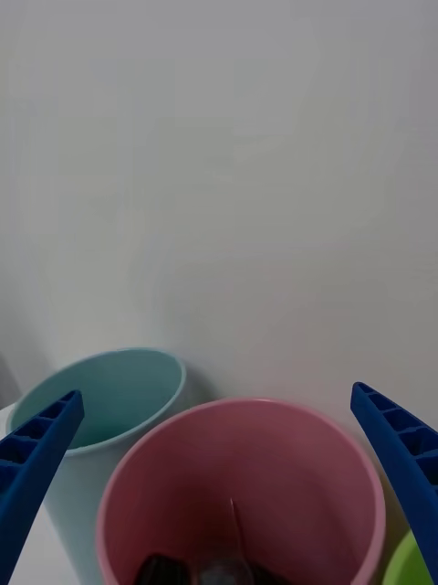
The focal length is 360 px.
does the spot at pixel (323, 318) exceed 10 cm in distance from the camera yes
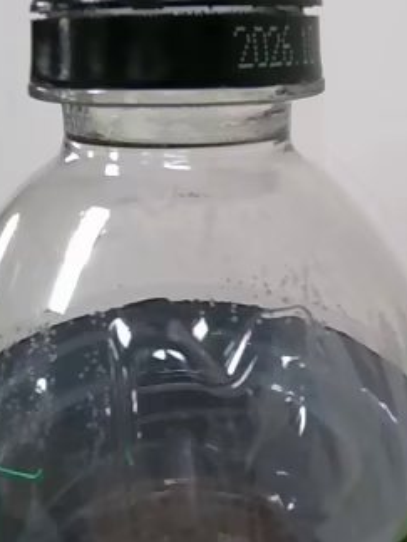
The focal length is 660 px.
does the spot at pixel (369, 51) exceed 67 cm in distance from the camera no
